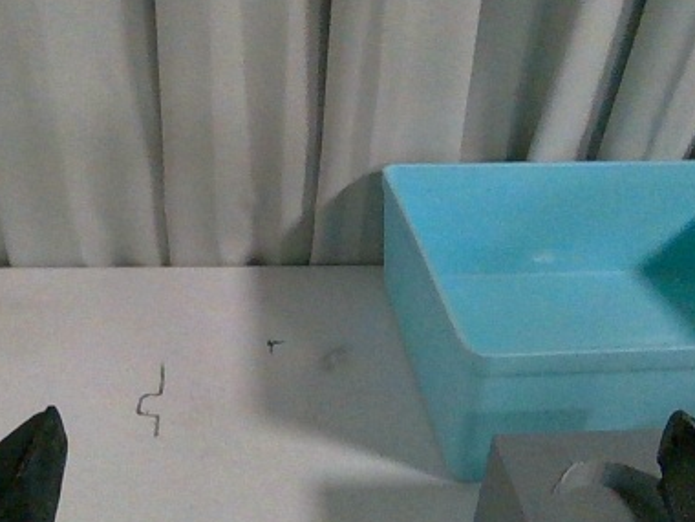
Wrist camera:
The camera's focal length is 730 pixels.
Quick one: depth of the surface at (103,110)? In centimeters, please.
53.3 cm
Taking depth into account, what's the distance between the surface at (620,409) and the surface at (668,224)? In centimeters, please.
27.9 cm
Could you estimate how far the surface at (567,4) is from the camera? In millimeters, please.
544 mm
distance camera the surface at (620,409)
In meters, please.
0.411 m
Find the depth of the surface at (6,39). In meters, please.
0.488 m
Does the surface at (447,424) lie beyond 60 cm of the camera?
no
